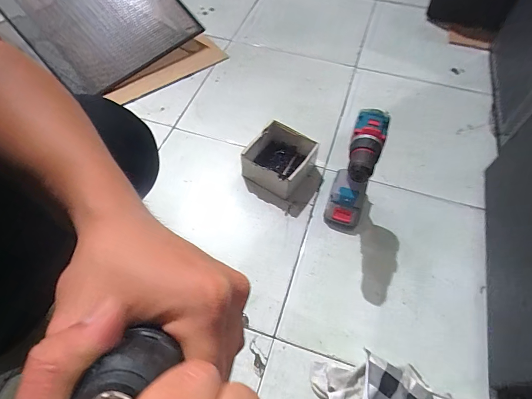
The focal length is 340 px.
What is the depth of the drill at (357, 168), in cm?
65.0
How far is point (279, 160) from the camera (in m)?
0.739
